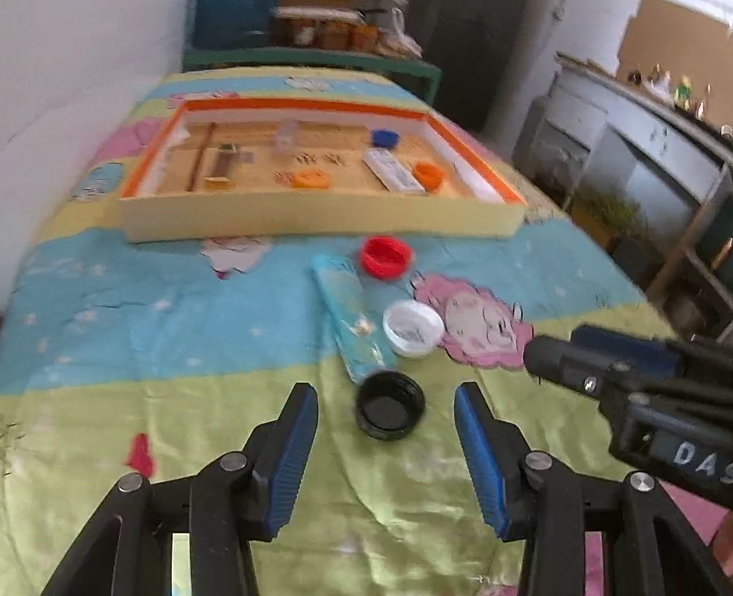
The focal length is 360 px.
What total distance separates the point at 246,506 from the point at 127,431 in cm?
9.3

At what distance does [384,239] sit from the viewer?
0.747 feet

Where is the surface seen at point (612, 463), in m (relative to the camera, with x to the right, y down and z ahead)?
(0.130, 0.089, 0.145)

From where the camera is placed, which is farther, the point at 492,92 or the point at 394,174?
the point at 492,92

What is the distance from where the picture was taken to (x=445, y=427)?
15.3 centimetres

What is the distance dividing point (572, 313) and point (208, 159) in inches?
12.62

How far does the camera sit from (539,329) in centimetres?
21.0

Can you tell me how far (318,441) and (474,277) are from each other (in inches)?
5.91

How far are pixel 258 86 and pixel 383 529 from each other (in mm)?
627

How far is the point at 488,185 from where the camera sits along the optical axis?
1.023 feet

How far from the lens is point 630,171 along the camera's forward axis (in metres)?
1.221

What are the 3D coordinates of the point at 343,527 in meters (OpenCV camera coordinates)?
(-0.010, 0.086, 0.116)

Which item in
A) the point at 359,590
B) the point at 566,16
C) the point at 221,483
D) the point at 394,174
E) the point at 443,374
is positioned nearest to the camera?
the point at 221,483

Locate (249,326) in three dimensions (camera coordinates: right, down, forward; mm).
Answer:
(-58, 14, 174)

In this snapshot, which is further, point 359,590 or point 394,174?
point 394,174

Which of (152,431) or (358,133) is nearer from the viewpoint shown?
(152,431)

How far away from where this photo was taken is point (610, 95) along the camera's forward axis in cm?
95.3

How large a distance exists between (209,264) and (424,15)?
86.37 inches

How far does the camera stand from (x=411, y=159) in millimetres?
352

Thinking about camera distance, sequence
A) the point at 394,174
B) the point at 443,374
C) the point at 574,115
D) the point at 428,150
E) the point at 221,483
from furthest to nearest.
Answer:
the point at 574,115
the point at 428,150
the point at 394,174
the point at 443,374
the point at 221,483

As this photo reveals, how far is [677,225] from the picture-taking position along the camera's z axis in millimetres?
1020

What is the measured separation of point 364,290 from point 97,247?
18.0 centimetres

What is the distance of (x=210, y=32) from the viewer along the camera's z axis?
2.496ft
